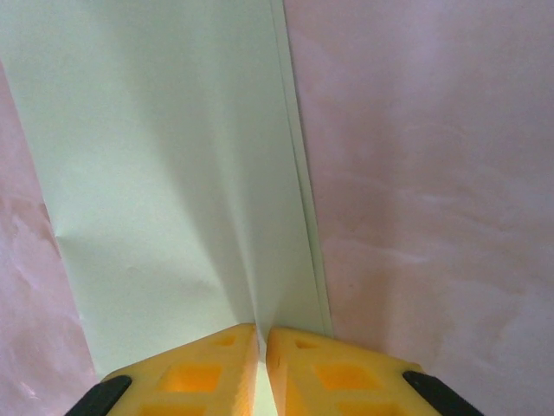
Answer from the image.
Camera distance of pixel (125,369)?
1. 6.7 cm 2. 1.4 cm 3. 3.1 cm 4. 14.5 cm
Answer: 1
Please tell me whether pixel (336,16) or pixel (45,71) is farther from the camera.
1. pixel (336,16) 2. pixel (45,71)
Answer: 2
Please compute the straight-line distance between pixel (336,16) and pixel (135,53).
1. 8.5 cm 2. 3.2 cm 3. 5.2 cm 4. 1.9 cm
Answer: 3
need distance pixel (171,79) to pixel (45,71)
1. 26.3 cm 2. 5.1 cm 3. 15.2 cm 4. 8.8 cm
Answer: 2
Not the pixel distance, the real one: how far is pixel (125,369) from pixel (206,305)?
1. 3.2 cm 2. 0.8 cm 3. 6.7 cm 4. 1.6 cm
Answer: 1
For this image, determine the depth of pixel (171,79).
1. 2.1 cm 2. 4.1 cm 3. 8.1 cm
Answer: 3
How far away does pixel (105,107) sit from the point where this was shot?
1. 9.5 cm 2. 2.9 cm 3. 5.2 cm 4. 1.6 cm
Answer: 1
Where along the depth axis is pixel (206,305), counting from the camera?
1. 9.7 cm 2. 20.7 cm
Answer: 1
